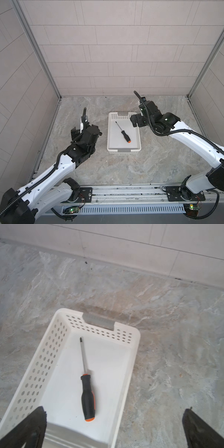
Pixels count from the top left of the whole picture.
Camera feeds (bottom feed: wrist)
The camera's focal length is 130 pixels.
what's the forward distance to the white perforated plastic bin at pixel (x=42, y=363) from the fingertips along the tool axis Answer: 18 cm
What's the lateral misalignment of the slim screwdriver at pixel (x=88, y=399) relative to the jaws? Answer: 8 cm left
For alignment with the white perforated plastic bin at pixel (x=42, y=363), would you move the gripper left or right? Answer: left
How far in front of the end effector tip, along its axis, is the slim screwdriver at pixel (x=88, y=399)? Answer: 14 cm
